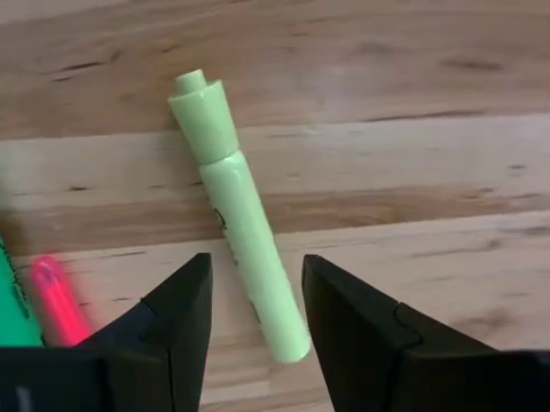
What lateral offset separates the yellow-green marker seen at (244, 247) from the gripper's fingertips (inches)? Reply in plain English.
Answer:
The left-right offset of the yellow-green marker seen at (244, 247) with respect to the end effector is 0.2 inches left.
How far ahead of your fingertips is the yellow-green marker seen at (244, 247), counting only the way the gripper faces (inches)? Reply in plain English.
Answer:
Along the gripper's pointing direction, the yellow-green marker seen at (244, 247) lies ahead of the fingertips by 1.1 inches.
